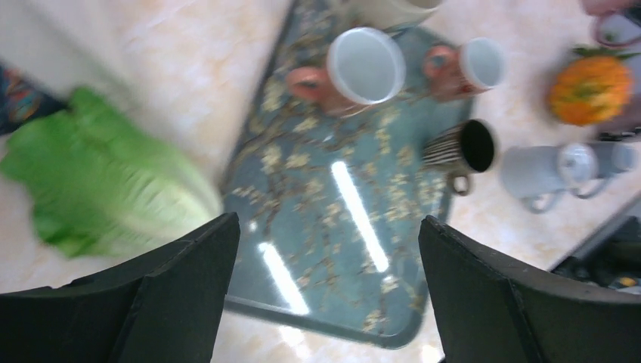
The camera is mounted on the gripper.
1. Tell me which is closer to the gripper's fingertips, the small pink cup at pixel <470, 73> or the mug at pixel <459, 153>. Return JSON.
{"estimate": "mug"}
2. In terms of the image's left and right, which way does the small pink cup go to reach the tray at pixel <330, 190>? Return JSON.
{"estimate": "left"}
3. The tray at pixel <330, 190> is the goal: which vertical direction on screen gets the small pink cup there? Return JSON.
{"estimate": "down"}
